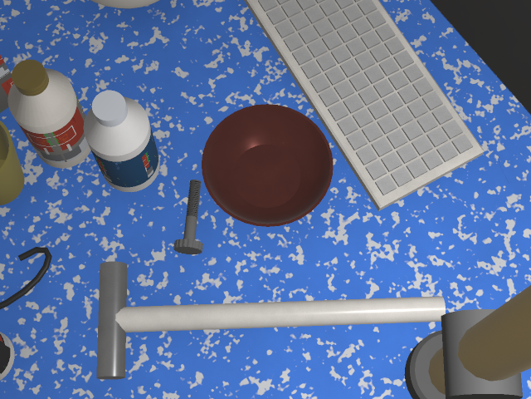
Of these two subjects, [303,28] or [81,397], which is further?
[303,28]

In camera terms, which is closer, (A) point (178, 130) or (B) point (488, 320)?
(B) point (488, 320)

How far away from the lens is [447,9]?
4.155 feet

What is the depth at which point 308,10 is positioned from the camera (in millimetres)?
905

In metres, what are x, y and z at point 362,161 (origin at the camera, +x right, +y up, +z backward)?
(0.100, 0.039, -0.847)

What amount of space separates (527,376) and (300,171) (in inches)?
11.92

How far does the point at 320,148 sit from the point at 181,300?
8.24 inches

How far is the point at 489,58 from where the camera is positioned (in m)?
1.244

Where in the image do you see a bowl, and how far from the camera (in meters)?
(267,165), 0.857 meters

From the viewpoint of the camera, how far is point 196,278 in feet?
2.688

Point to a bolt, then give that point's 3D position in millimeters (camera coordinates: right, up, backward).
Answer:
[191,223], at (-74, -24, -817)

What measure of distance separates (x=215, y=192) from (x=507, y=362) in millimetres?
359

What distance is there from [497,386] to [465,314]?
6.1cm

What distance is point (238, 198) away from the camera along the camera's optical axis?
2.761 feet

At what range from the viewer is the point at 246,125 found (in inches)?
33.60

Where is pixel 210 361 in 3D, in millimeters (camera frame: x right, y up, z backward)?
(-54, -157, -793)

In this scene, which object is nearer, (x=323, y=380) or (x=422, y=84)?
(x=323, y=380)

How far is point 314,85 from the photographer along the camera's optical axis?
87.4 centimetres

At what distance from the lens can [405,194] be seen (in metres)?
0.840
